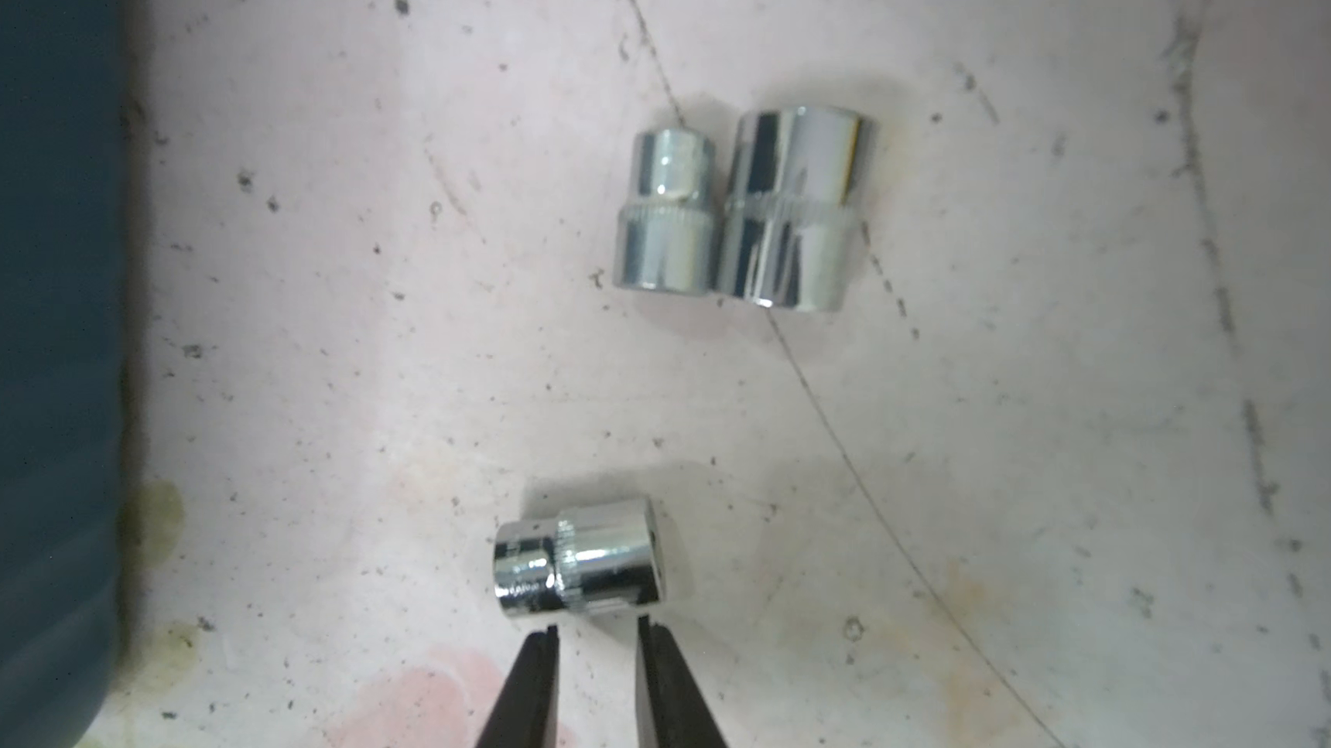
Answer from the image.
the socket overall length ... 3.2 centimetres
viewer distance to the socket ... 9.5 centimetres
